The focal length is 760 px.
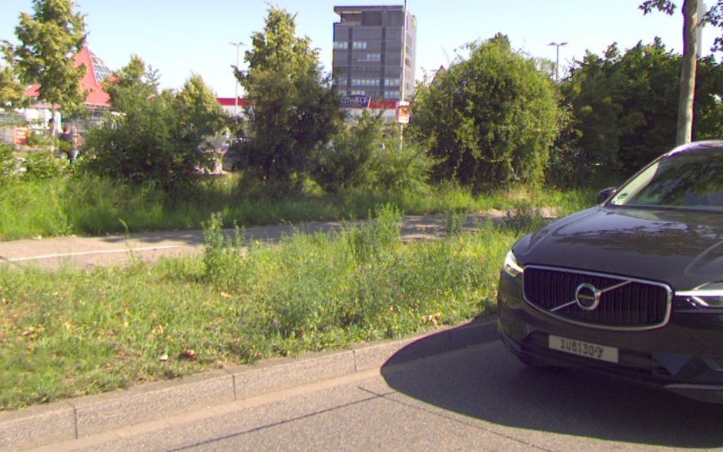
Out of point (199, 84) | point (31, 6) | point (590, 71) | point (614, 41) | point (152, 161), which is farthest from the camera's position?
point (199, 84)

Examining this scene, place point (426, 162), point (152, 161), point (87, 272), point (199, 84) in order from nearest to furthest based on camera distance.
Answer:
1. point (87, 272)
2. point (152, 161)
3. point (426, 162)
4. point (199, 84)

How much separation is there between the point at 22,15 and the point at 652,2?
15682 millimetres

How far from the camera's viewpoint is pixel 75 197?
1359 cm

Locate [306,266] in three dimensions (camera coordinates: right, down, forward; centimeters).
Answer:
(-51, 34, 695)

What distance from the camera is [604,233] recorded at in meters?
4.80

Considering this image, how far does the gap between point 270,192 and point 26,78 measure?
8819mm

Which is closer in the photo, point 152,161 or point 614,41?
point 152,161

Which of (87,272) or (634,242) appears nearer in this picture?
(634,242)

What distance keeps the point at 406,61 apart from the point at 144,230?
35.0 meters

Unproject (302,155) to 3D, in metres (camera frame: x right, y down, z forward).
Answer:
(-1.30, -1.50, 16.65)

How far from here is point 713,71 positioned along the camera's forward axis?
27160mm

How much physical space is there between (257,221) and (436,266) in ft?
26.2

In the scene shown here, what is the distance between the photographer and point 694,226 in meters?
4.71

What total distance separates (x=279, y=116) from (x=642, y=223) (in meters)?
12.4

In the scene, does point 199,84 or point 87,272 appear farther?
point 199,84

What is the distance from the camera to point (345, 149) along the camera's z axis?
18.4m

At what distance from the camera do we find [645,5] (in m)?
14.5

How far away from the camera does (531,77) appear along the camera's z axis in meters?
19.3

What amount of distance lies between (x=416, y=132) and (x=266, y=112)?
474 centimetres

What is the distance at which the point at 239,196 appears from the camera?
15742mm

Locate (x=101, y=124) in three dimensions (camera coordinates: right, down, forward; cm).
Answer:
(-525, -196, 1501)

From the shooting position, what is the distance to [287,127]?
17.3 meters
